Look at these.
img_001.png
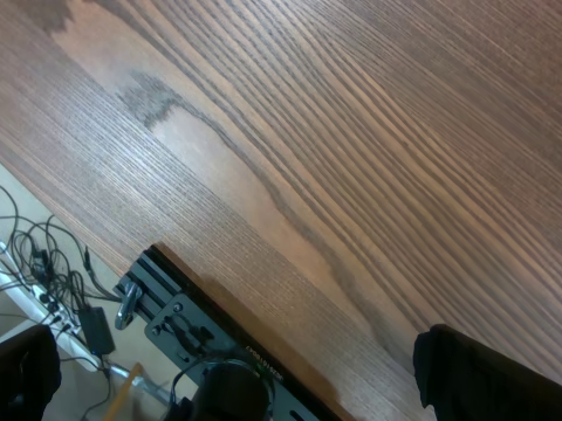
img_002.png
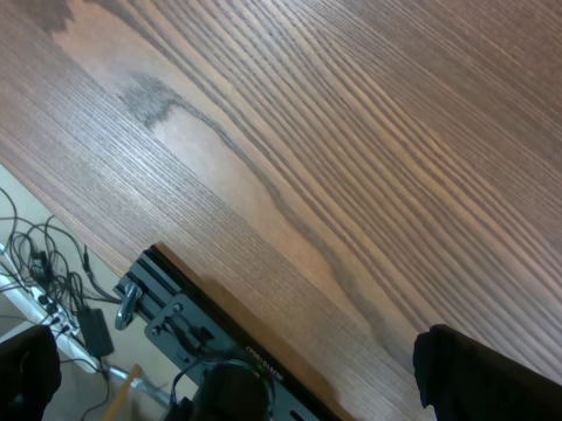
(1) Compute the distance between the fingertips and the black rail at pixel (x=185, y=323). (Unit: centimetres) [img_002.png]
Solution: about 26.6 centimeters
